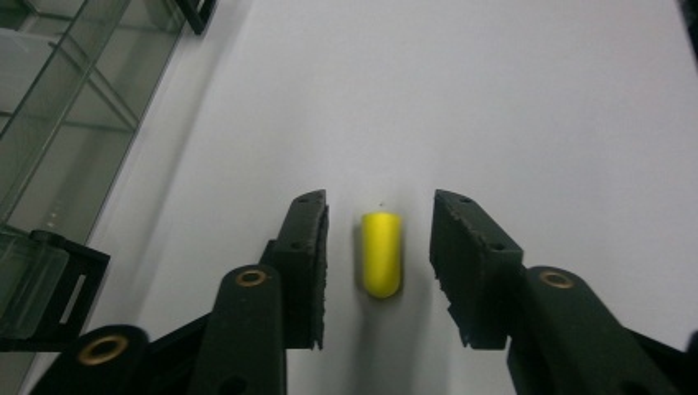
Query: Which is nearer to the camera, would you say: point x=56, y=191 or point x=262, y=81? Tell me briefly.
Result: Point x=56, y=191, I think.
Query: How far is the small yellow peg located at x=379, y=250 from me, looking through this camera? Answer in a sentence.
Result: It's 10.8 cm away.
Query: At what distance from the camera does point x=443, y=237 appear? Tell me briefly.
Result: Estimated at 9.0 cm.
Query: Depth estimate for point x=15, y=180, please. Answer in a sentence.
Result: It's about 8.3 cm away.
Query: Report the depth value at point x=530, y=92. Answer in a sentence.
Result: Point x=530, y=92 sits about 14.9 cm away.
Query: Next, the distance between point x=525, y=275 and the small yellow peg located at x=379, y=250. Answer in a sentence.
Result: That's roughly 4.7 cm.
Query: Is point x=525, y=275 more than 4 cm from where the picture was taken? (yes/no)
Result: Yes.
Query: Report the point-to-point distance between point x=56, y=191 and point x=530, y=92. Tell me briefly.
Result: Approximately 16.9 cm.
